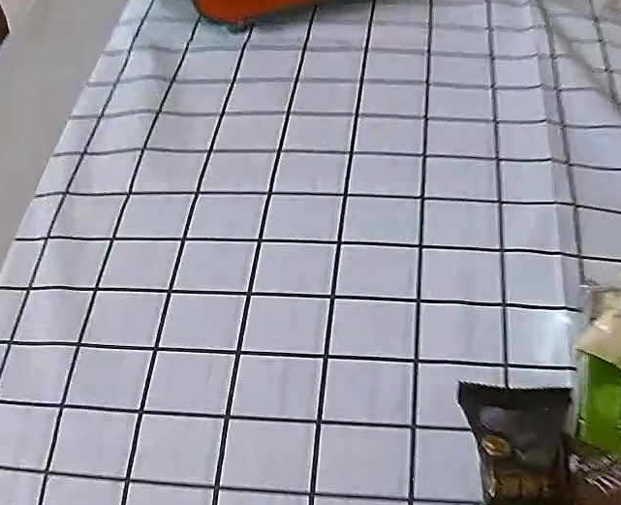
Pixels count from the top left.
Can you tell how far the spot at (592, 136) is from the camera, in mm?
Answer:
~471 millimetres
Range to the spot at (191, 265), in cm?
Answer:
~42.9 centimetres
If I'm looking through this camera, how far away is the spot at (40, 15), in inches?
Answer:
~25.1 inches
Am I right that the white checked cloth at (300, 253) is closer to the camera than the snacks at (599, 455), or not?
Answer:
nope
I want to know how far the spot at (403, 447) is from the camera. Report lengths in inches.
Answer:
~13.6 inches
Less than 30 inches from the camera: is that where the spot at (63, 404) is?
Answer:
yep
